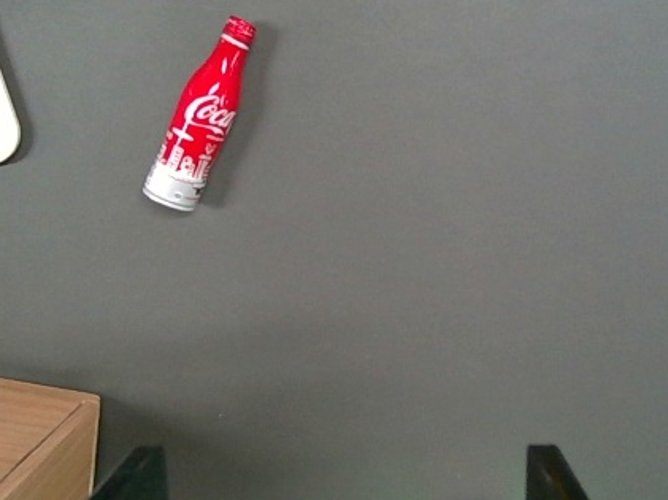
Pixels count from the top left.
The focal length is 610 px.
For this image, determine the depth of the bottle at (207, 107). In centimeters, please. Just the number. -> 56.2
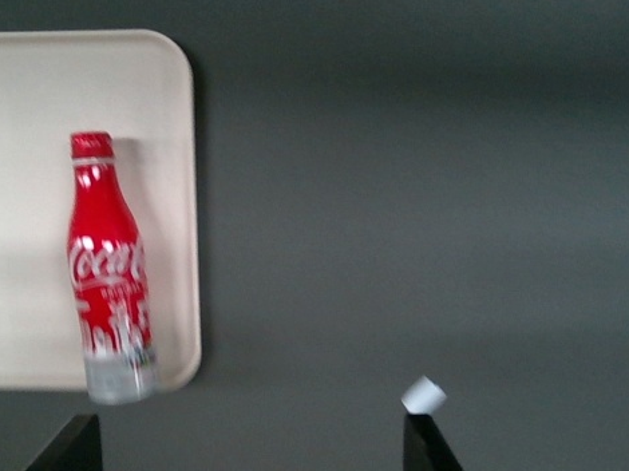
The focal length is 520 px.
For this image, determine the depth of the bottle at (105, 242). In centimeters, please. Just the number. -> 35.0
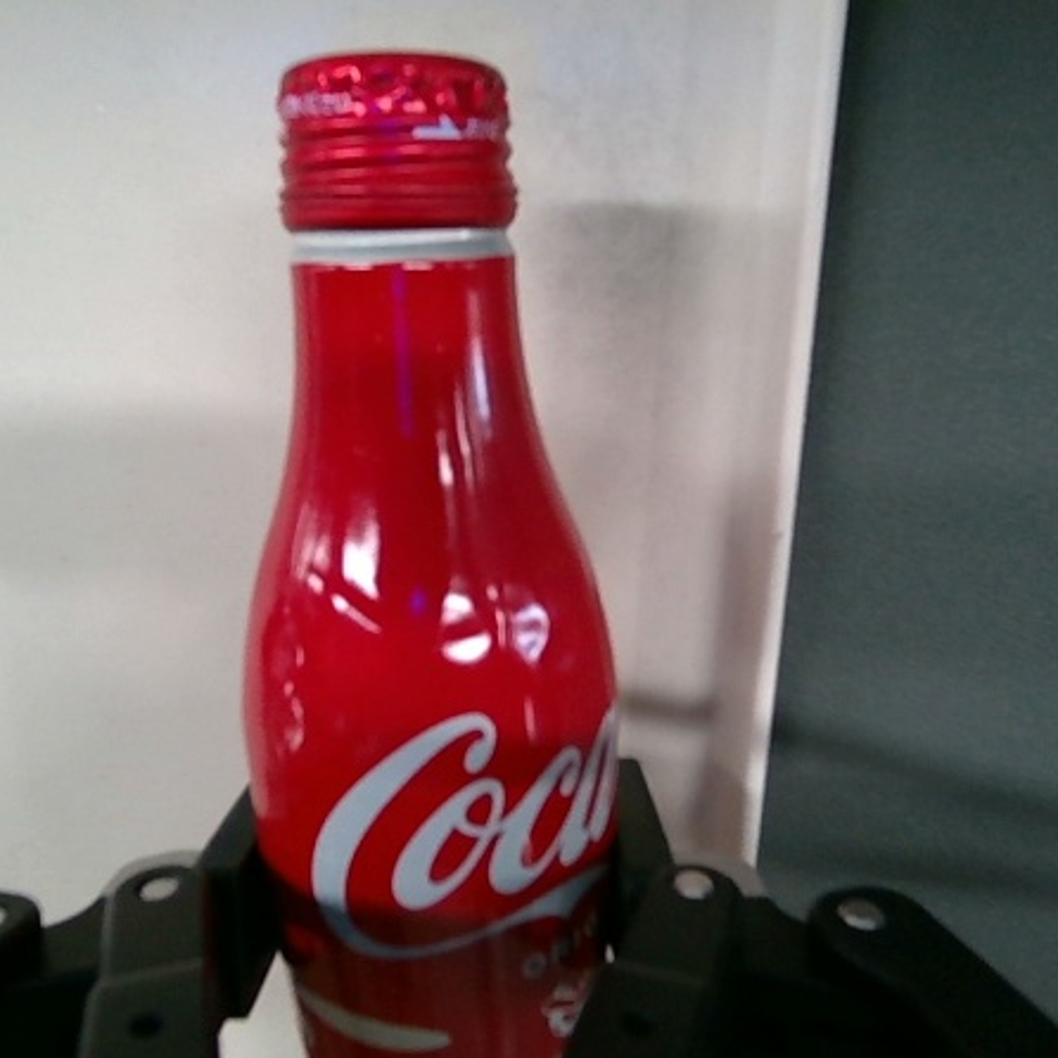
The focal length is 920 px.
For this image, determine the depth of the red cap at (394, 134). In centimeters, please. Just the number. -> 9.2
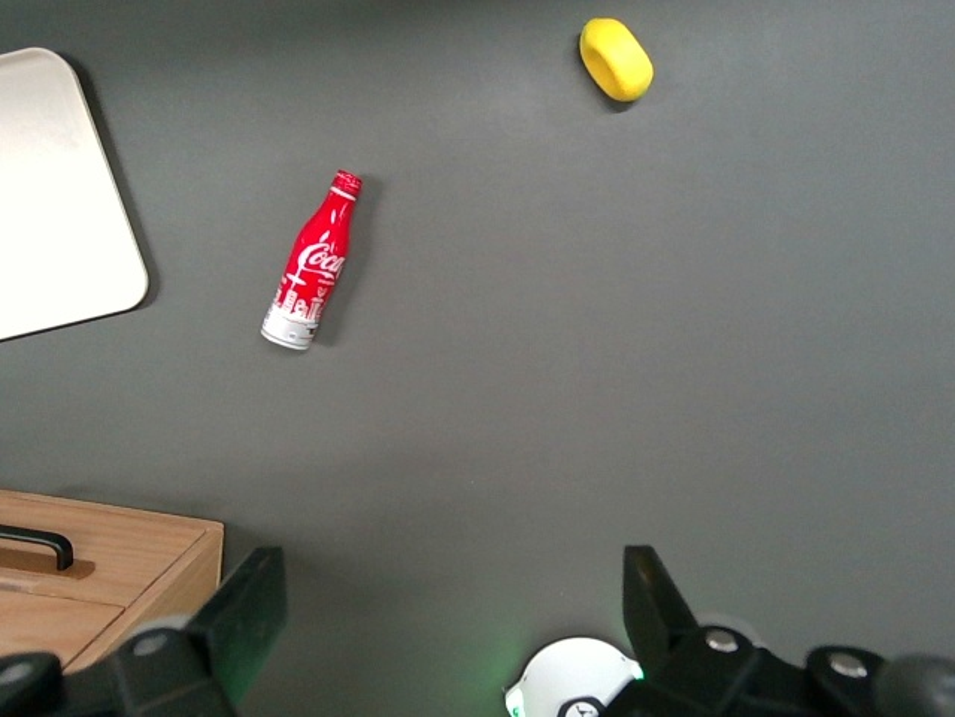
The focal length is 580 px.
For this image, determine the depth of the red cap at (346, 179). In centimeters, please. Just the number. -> 56.9
